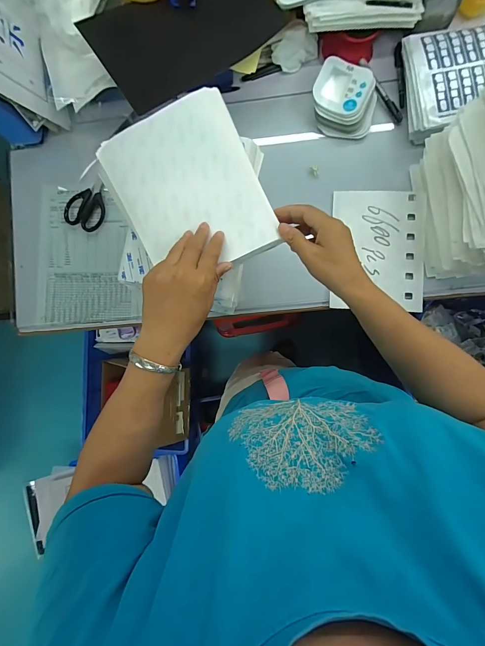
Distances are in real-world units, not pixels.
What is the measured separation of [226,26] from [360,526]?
2.410 feet

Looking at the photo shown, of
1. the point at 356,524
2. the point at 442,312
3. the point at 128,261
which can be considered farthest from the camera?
the point at 442,312

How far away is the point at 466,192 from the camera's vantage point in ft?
1.567

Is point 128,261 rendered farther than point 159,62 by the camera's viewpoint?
No

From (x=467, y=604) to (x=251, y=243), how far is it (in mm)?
355

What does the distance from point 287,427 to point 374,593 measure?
0.443 ft

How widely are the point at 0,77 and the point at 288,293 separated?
616 millimetres

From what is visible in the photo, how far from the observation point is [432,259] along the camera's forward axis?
0.578 metres

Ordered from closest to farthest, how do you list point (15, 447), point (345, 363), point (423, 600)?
1. point (423, 600)
2. point (345, 363)
3. point (15, 447)

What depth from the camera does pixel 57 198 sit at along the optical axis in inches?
25.44

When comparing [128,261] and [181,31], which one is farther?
[181,31]

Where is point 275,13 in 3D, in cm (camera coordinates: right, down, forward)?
(5.6, -52.5, 53.7)

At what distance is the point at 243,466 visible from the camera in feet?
0.879

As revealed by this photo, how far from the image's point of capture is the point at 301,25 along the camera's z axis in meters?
0.584

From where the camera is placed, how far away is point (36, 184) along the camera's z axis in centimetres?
63.3

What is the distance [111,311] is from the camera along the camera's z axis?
62.6 cm

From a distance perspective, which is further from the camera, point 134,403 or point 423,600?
point 134,403

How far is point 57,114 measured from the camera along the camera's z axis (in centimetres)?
61.3

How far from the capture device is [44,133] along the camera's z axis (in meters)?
0.633

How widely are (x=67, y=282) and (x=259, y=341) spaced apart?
2.735 feet

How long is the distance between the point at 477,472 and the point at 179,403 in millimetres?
937

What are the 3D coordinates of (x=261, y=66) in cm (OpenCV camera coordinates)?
(3.8, -51.4, 63.3)

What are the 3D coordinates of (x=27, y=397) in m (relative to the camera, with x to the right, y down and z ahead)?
(-1.033, 0.357, 1.515)
